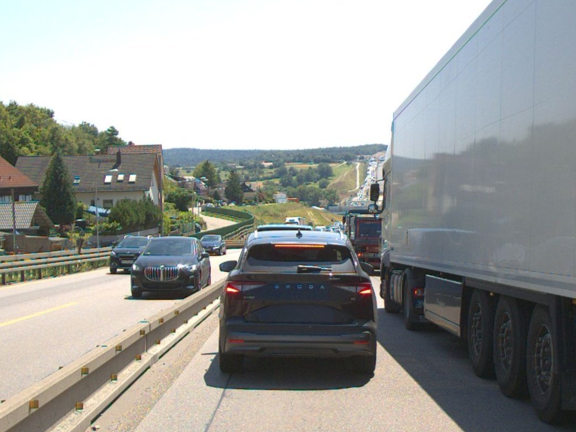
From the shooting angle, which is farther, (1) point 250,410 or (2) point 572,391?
(1) point 250,410

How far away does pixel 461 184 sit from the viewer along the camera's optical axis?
36.2 feet

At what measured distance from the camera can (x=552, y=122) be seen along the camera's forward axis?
7413 millimetres

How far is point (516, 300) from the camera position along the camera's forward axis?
8.74 metres

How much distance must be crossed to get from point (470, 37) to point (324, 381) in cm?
437

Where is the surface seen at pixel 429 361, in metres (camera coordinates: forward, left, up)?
(11.31, -1.82, -1.78)

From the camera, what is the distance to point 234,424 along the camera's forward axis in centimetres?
736

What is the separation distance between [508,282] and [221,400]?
3.06 metres

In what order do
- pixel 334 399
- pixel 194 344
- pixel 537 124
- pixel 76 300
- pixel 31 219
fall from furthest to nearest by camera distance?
1. pixel 31 219
2. pixel 76 300
3. pixel 194 344
4. pixel 334 399
5. pixel 537 124

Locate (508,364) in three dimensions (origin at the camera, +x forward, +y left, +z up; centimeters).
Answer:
(904, -226, -146)

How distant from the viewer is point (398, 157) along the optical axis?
691 inches

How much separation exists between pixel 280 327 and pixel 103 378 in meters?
2.01

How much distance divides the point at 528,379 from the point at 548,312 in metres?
0.63

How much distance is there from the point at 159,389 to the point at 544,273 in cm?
406

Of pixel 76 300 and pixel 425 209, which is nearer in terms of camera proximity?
pixel 425 209

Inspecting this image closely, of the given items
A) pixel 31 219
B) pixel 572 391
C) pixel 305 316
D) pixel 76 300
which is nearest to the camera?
pixel 572 391

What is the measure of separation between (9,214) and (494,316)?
7564 centimetres

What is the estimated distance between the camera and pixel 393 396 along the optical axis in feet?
28.9

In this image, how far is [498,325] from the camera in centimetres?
941

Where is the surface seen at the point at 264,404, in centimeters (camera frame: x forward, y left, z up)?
(843, 22, -171)

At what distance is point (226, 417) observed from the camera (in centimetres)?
767

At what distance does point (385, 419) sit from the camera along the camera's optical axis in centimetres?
763

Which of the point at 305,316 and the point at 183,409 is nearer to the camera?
the point at 183,409
